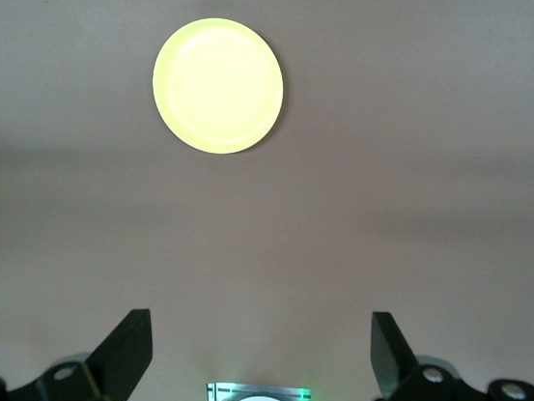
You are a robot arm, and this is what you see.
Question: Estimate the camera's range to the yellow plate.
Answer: Around 537mm

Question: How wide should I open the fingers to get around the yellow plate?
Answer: Around 185mm

